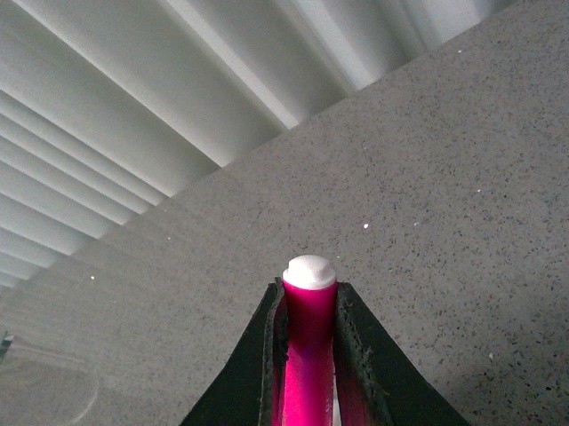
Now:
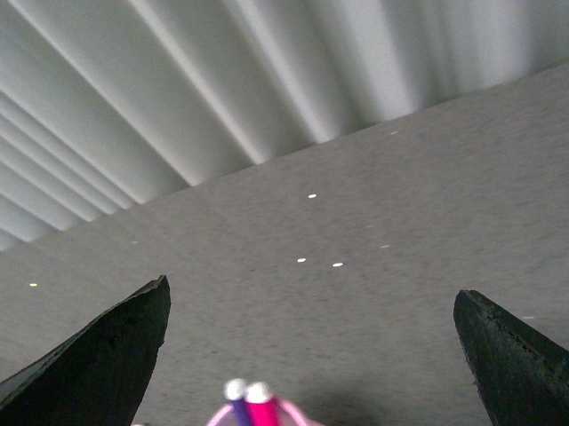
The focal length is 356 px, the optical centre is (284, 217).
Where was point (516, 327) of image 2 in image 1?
on the gripper
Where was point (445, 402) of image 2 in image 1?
out of view
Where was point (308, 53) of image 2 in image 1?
out of view
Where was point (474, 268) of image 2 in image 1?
out of view
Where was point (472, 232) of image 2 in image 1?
out of view
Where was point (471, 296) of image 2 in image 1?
on the gripper
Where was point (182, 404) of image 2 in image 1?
out of view
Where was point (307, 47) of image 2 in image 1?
out of view
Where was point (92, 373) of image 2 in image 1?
on the gripper
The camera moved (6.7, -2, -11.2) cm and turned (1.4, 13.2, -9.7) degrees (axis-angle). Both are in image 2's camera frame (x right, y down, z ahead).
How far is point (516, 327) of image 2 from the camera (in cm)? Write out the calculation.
Match in image 1: it moves with the camera, so can't triangulate
Estimated depth ~ 8.0 cm
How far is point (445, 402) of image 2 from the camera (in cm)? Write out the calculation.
Match in image 1: out of view, so can't triangulate
Estimated depth ~ 25.7 cm
